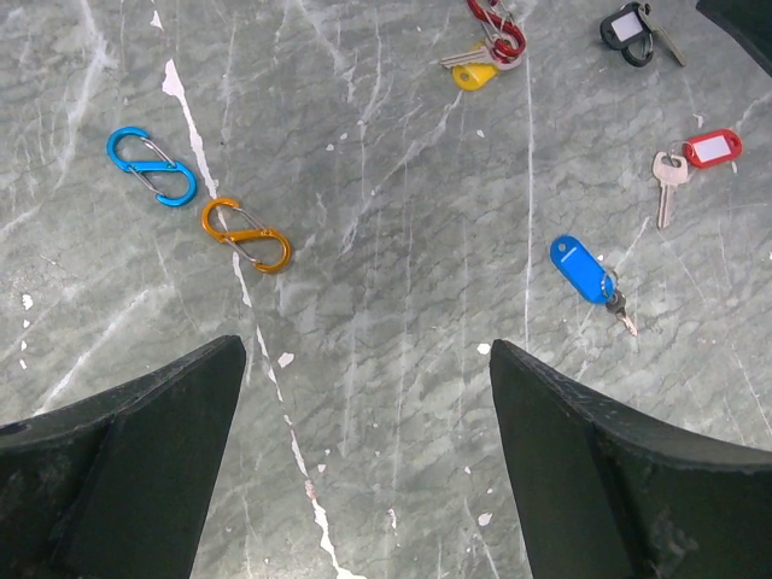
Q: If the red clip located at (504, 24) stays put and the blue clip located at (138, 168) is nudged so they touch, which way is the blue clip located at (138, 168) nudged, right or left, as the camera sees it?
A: right
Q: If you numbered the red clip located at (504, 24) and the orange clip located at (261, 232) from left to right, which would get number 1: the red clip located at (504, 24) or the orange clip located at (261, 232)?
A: the orange clip
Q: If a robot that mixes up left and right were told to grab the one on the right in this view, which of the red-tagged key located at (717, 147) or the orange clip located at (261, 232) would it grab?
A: the orange clip
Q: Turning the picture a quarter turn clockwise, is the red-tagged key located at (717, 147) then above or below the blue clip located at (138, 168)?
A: below
